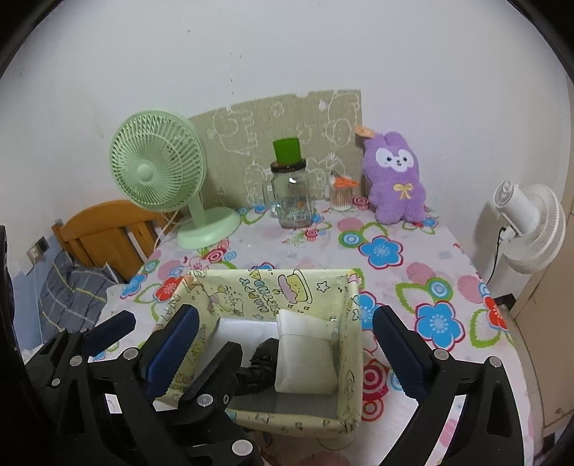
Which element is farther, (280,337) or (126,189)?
(126,189)

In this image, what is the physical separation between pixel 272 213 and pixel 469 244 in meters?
0.718

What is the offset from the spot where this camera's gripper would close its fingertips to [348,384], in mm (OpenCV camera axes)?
(46, 67, 7)

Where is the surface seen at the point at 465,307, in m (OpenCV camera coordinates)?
(0.267, 0.091, 0.236)

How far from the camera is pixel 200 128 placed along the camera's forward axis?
1.605ft

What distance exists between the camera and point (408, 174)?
39.9 cm

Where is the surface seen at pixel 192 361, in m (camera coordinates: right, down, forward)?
(-0.113, 0.140, 0.223)

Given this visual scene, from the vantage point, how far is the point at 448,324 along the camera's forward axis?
0.226 metres

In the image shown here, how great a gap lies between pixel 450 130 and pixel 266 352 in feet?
2.157

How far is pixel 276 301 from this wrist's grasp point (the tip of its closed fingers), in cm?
12.6

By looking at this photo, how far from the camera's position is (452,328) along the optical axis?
22.0 cm

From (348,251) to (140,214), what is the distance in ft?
2.131

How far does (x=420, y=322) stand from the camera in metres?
0.244

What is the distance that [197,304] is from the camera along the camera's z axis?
25.4 centimetres

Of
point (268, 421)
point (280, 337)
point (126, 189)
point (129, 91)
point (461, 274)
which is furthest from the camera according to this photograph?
point (129, 91)

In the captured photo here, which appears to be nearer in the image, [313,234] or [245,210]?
[313,234]

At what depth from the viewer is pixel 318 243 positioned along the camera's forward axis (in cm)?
42.1

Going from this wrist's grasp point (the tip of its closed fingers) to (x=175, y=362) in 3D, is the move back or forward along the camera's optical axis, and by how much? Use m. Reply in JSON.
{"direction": "back", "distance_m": 0.048}

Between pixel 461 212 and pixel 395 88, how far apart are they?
0.438 meters

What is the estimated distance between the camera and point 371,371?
0.210 meters

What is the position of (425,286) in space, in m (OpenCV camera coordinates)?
(0.217, 0.063, 0.288)

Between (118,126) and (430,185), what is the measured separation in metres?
0.955

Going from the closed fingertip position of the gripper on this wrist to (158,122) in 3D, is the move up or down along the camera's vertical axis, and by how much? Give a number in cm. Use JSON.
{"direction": "up", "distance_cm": 24.7}

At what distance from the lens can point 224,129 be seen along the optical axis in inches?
19.32

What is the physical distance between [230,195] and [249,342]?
446 mm

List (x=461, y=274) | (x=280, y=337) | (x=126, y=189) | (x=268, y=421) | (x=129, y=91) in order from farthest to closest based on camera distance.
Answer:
(x=129, y=91) > (x=126, y=189) > (x=461, y=274) > (x=280, y=337) > (x=268, y=421)
